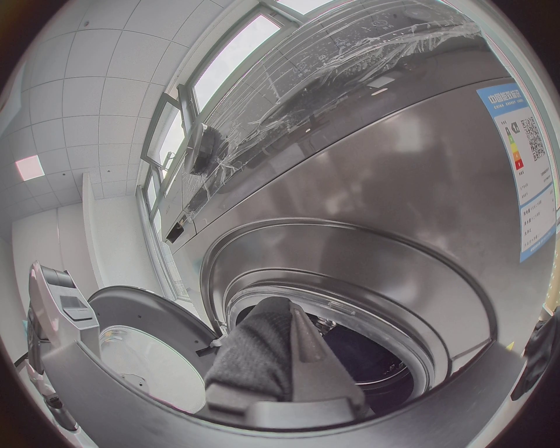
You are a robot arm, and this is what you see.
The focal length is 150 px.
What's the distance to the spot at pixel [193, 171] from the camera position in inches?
Measured from the camera, the spot at pixel [193, 171] is 5.5in away.
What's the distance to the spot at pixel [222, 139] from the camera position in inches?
Measured from the camera, the spot at pixel [222, 139] is 4.6in away.
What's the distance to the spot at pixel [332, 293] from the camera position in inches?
Measured from the camera, the spot at pixel [332, 293] is 4.5in away.
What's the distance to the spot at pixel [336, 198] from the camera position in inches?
Measured from the camera, the spot at pixel [336, 198] is 3.2in away.
